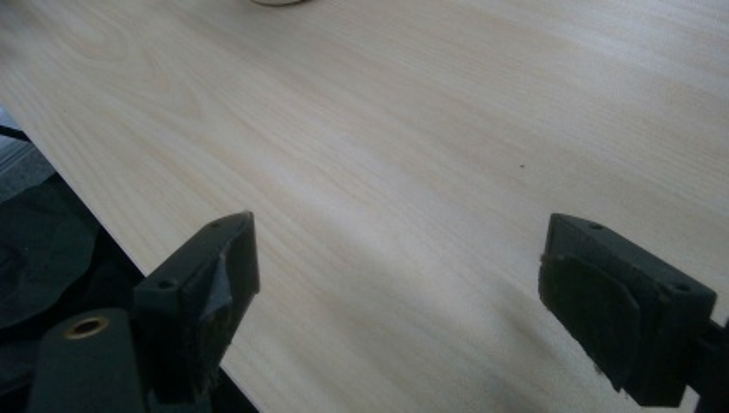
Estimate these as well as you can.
[INFO] distance from camera to the spot at pixel (40, 141): 0.191 meters.
[INFO] depth to the spot at pixel (480, 35): 0.177 meters.
[INFO] measured depth of the spot at pixel (728, 174): 0.128 meters.
[INFO] the spot at pixel (148, 188) or the spot at pixel (413, 376) in front: The spot at pixel (413, 376).
[INFO] nearer to lens (the spot at pixel (179, 203) / the spot at pixel (263, 326)): The spot at pixel (263, 326).
